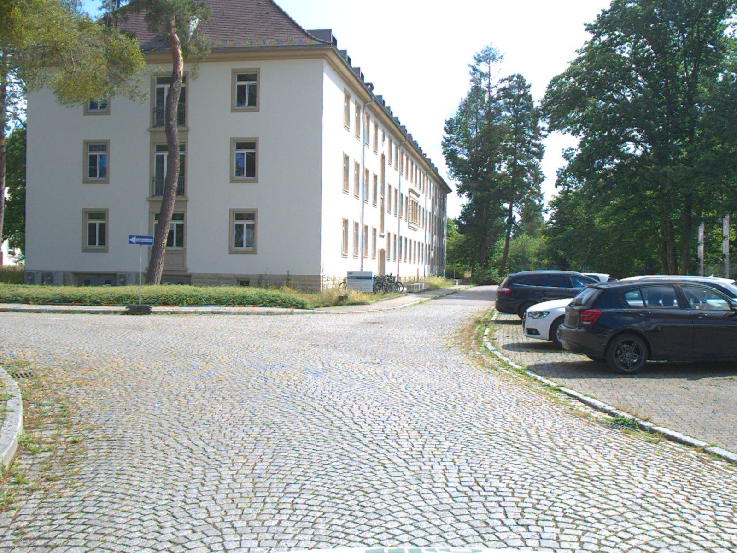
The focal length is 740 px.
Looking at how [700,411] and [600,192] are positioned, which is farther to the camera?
[600,192]

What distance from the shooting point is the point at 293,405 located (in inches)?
324

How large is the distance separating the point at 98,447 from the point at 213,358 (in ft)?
19.5

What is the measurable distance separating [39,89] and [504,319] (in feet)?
51.5

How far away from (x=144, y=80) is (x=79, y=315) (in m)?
13.7

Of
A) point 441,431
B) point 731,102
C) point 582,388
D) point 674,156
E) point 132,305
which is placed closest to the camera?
point 441,431

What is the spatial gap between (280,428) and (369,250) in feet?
141

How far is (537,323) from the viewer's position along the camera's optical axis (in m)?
15.5

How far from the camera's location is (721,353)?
468 inches

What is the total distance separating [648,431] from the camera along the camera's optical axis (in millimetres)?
7807

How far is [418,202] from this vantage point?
2968 inches

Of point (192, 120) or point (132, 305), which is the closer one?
point (132, 305)

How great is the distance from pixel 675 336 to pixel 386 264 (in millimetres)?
45162

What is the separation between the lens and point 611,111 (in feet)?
177

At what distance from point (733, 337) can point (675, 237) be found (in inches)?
2100

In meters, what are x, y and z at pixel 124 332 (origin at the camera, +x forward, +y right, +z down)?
(17.13, -5.59, 1.21)

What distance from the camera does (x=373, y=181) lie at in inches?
2023

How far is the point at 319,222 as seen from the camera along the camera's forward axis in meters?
38.0

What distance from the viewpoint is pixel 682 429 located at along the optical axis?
7.74 m

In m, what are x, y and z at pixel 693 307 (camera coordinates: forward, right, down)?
(11.76, 5.20, 0.48)

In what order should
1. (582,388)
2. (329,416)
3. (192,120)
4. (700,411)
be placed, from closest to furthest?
1. (329,416)
2. (700,411)
3. (582,388)
4. (192,120)

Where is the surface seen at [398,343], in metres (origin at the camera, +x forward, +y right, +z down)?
(15.37, 0.63, 1.32)

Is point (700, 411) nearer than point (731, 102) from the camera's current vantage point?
Yes
